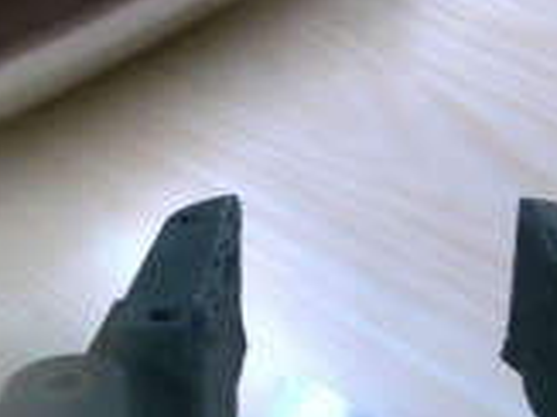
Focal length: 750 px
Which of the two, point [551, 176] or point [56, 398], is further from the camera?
Point [551, 176] sits farther back.
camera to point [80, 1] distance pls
Depth: 19.2 cm.
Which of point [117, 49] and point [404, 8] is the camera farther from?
Point [404, 8] is deeper.
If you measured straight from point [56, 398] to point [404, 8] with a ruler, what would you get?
18.7 cm or so.
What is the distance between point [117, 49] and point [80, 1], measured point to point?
About 1.5 cm apart.
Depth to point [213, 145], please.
About 20.3 cm.
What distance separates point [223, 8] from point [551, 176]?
About 11.3 cm, straight-line.
